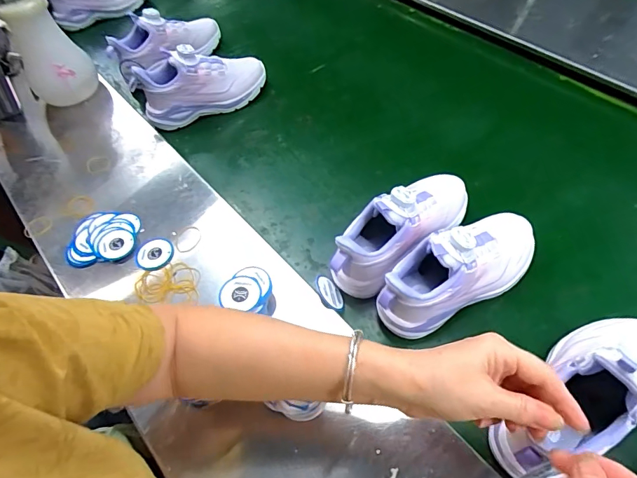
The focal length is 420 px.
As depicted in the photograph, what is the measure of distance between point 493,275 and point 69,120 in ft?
2.323

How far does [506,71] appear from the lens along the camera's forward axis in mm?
728

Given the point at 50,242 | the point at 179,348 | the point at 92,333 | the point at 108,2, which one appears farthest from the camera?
the point at 108,2

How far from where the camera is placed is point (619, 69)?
68.1cm

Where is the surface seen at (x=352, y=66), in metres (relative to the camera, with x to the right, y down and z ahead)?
(0.066, -0.332, 0.814)

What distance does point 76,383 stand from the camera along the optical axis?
0.873 feet

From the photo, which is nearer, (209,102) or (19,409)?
(19,409)

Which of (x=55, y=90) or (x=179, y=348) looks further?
(x=55, y=90)

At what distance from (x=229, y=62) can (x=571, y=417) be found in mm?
699

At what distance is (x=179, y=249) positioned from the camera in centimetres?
55.7

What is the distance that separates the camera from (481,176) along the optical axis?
0.613 metres

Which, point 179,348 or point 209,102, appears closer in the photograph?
point 179,348

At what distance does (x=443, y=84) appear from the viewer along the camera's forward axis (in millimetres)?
727

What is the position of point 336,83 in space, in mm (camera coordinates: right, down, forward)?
(33, -291, 790)

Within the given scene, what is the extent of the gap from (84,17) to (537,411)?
105.8cm

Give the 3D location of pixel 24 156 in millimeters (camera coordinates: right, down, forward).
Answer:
(-469, -131, 671)

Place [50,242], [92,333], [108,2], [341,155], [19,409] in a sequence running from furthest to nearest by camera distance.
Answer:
[108,2], [341,155], [50,242], [92,333], [19,409]

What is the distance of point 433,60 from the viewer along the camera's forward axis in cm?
77.7

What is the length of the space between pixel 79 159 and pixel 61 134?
2.13 inches

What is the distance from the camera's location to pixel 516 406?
30.0cm

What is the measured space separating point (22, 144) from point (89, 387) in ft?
1.951

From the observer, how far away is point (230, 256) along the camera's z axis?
0.546 metres

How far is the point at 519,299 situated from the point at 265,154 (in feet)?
1.412
